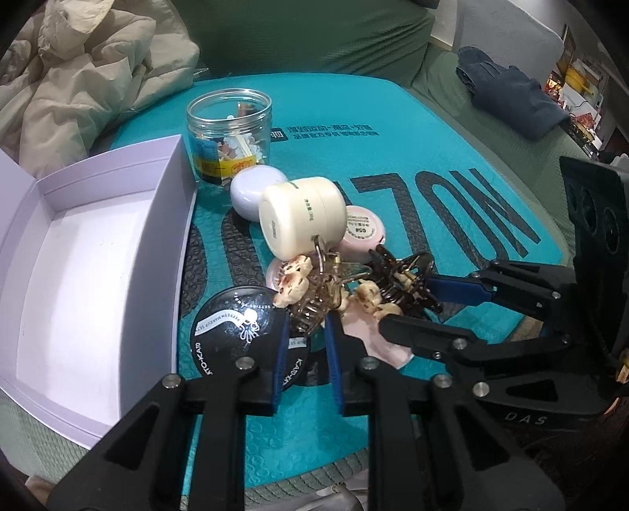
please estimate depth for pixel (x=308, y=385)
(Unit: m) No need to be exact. Roughly 0.13m.
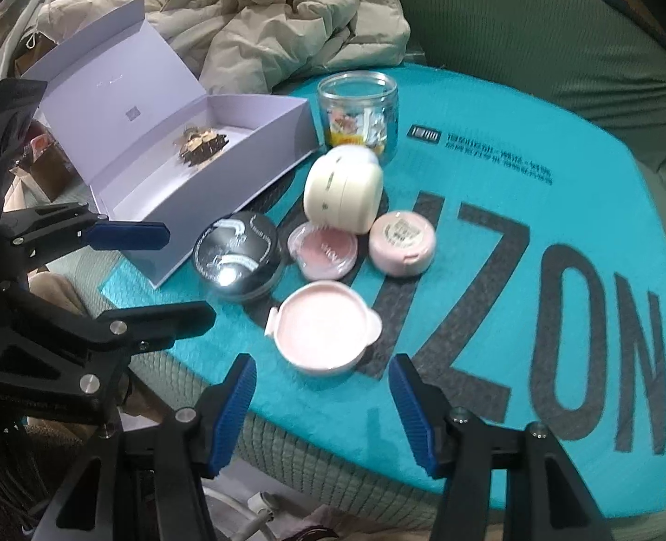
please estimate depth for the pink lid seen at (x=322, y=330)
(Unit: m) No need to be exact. Roughly 0.16m.
